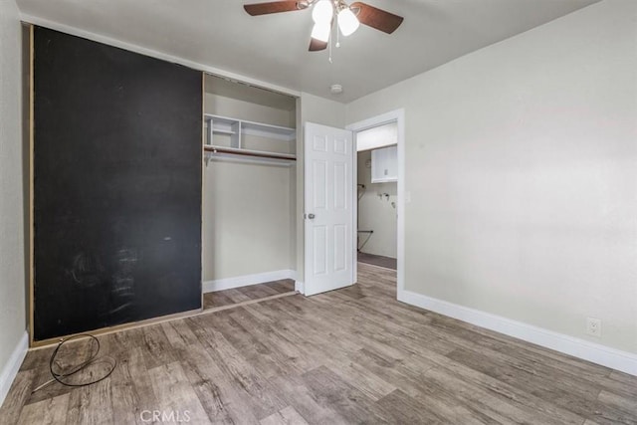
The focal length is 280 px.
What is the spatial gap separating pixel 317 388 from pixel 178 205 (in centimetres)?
208

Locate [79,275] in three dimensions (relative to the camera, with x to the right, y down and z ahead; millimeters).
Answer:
(-1980, 519, 2355)

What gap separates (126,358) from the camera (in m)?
2.10

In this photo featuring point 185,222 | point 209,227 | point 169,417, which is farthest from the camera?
point 209,227

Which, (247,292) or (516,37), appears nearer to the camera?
(516,37)

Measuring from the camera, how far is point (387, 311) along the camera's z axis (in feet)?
10.1

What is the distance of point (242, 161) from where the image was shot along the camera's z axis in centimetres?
394

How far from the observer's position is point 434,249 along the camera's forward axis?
3070 millimetres

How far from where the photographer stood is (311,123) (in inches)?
139

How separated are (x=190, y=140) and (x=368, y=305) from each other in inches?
103

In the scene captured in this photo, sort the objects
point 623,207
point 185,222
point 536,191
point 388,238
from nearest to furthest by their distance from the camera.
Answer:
point 623,207 < point 536,191 < point 185,222 < point 388,238

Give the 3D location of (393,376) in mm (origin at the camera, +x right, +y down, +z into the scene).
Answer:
(501, 1095, 1898)

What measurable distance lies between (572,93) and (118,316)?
4154mm

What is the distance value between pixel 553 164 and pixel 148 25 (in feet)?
11.3

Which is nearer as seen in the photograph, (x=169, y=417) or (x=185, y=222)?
(x=169, y=417)

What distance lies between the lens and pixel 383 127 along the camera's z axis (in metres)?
5.48

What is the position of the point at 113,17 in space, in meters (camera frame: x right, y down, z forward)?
(-1.61, -1.53, 2.24)

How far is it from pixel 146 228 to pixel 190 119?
1146 mm

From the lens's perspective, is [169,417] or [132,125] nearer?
[169,417]

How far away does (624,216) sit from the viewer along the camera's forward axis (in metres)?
1.97

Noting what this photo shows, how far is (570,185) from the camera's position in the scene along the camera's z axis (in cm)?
218

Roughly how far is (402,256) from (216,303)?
2235 millimetres

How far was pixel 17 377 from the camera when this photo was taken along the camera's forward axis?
73.0 inches
